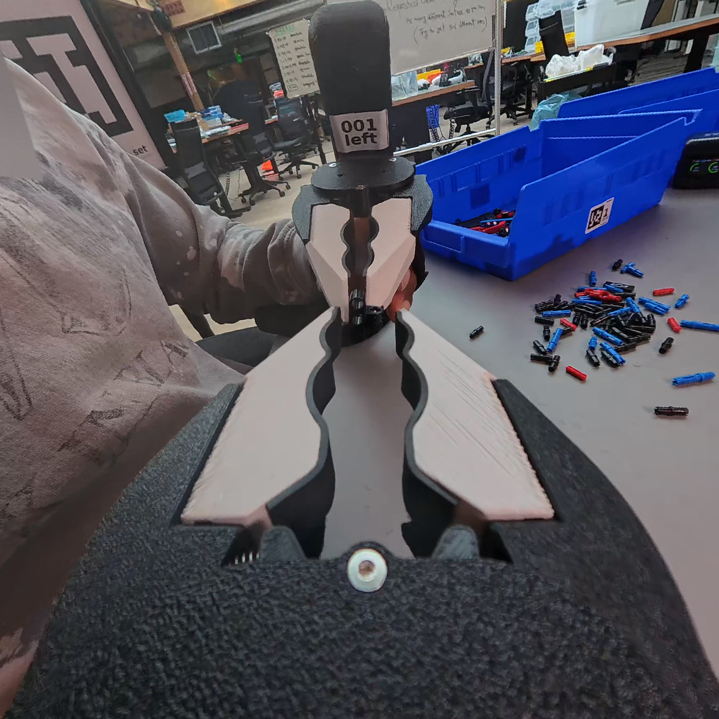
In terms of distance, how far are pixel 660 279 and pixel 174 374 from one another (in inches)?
17.14

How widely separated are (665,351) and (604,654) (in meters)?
0.286

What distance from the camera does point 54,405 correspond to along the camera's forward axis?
0.625 feet

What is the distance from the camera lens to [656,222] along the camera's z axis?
1.315 ft

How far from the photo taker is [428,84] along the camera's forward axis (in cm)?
281.2

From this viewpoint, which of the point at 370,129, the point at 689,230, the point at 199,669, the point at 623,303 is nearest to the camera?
the point at 199,669

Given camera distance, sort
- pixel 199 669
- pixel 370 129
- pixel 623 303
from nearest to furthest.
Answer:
pixel 199 669 < pixel 370 129 < pixel 623 303

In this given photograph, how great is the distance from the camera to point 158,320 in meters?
0.273

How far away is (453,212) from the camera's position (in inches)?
20.48

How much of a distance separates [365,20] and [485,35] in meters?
2.465

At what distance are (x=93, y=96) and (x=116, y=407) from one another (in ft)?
2.092

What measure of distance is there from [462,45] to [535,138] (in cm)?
202.3

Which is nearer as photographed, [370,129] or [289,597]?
[289,597]

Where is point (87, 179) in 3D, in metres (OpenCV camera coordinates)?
(-0.215, -0.144, 0.278)

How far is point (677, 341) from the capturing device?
257mm

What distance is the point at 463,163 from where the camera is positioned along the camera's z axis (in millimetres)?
494

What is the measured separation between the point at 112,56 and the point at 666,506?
2.913 feet

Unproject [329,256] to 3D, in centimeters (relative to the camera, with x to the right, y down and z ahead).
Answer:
(-1.6, -5.7, 18.8)

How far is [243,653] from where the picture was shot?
0.046 metres

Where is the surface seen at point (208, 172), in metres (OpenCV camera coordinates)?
(-1.480, -1.847, 3.389)

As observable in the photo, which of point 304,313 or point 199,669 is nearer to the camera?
point 199,669

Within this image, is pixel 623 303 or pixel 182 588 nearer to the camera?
pixel 182 588

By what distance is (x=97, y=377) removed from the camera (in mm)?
214
